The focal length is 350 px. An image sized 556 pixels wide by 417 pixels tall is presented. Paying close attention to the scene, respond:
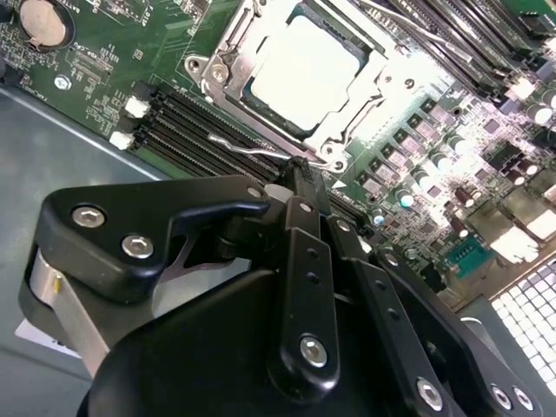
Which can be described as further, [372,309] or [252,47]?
[252,47]

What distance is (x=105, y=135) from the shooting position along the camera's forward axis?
193 mm

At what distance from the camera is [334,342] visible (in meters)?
0.069

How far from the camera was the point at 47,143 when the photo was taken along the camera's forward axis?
0.613ft

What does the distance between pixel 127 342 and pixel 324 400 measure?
3.7 centimetres

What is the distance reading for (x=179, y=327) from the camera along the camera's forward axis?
6.5 cm

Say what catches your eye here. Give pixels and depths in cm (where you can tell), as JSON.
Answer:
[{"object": "cpu", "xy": [303, 64], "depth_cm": 16.5}, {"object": "coin cell battery", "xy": [42, 22], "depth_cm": 15.9}, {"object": "thin wire lever", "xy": [248, 150]}]

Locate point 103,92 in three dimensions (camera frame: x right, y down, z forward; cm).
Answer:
(-9.2, -6.0, 18.1)

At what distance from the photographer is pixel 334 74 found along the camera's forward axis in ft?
0.552

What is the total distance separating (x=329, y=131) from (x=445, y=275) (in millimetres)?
134

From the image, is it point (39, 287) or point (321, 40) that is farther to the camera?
point (321, 40)

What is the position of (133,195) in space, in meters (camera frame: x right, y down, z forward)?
(-0.037, -0.003, 0.088)

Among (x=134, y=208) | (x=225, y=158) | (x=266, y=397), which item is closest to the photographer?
(x=266, y=397)

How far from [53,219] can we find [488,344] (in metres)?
0.217

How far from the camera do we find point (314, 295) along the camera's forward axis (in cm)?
7.9

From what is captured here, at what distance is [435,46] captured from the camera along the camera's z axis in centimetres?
16.7

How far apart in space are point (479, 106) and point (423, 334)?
140mm

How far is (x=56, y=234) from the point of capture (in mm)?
70
